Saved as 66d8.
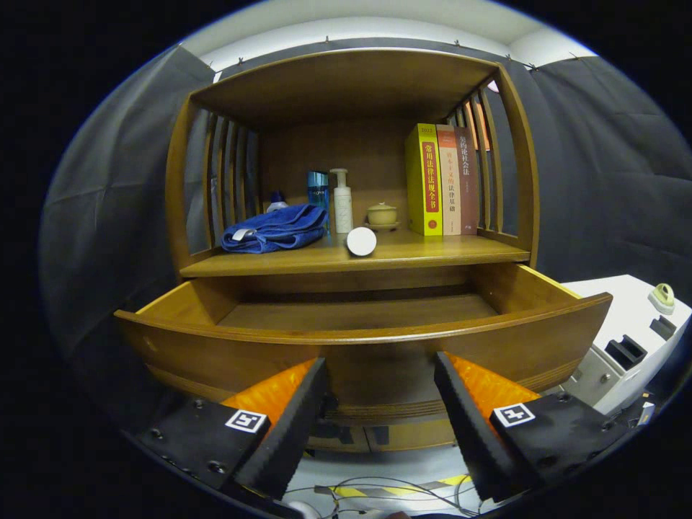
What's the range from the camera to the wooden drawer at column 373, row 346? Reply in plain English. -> The wooden drawer at column 373, row 346 lies at roughly 132mm from the camera.
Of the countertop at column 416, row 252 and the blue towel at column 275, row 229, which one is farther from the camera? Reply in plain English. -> Of the blue towel at column 275, row 229 and the countertop at column 416, row 252, the one farther from the camera is the blue towel.
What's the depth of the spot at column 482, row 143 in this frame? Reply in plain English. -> Along the camera's viewing axis, the spot at column 482, row 143 is 332mm out.
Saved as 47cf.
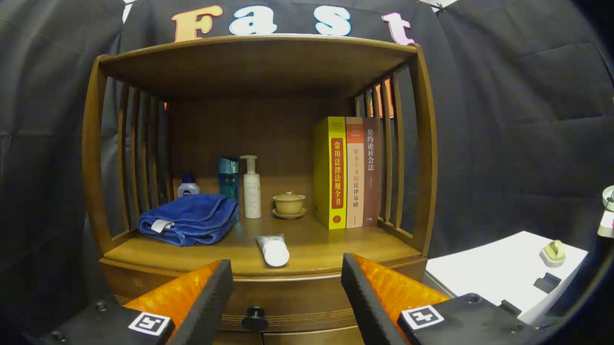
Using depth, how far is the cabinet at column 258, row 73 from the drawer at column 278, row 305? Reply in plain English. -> Taking depth into account, the cabinet at column 258, row 73 and the drawer at column 278, row 305 are 472mm apart.
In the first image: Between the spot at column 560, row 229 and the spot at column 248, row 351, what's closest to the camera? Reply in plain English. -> Comparing how far the spot at column 560, row 229 and the spot at column 248, row 351 are from the camera, the nearer is the spot at column 248, row 351.
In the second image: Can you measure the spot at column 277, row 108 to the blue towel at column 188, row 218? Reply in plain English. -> Measured in 3D, the distance from the spot at column 277, row 108 to the blue towel at column 188, row 218 is 411mm.
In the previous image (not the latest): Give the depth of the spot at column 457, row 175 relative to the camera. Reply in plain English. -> Along the camera's viewing axis, the spot at column 457, row 175 is 386mm out.
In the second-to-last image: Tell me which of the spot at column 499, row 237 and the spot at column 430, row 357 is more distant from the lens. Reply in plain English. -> In terms of distance to the camera, between the spot at column 499, row 237 and the spot at column 430, row 357 the larger belongs to the spot at column 499, row 237.
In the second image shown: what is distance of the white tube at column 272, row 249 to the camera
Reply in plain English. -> Looking through the camera, the white tube at column 272, row 249 is about 323mm away.
